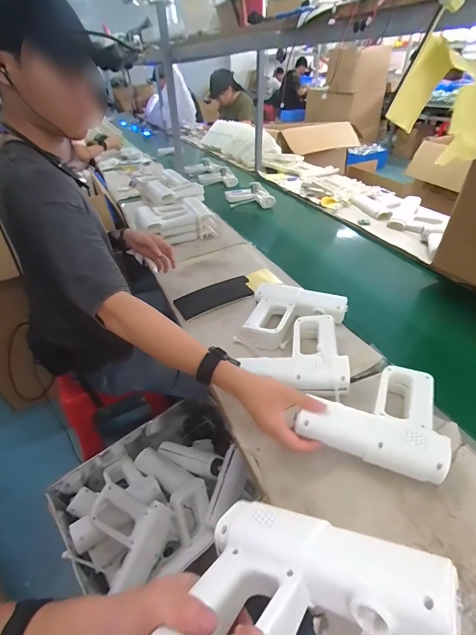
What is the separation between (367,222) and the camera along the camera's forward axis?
1187 mm

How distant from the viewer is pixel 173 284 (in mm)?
930

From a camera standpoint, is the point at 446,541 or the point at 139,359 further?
the point at 139,359

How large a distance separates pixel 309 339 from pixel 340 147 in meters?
2.195

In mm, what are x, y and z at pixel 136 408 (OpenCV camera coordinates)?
(-475, 428, 1491)

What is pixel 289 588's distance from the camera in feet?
0.883

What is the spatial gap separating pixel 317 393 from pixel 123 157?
2423 mm

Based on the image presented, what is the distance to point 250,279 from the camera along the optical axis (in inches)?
36.07

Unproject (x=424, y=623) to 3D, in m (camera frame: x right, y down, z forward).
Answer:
(0.132, 0.217, 0.226)

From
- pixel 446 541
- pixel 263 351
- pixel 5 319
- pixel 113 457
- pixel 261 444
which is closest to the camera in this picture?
pixel 446 541

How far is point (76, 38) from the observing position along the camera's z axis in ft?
1.989

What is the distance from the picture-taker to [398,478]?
18.45 inches

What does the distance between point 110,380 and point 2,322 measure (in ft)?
2.556

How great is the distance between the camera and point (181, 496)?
78.0 cm

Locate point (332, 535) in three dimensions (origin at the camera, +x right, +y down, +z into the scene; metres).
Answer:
(0.088, 0.204, 0.298)

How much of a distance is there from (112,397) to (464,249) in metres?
1.034

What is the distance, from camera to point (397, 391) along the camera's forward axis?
578 millimetres

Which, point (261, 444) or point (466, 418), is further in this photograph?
point (466, 418)

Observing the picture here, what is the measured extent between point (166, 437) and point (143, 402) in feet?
1.463

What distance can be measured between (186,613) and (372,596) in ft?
0.485

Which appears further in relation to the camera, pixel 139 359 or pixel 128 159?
pixel 128 159

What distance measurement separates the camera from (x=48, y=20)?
0.528 metres

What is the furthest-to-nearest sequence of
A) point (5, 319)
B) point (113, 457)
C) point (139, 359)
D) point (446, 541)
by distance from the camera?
1. point (5, 319)
2. point (113, 457)
3. point (139, 359)
4. point (446, 541)
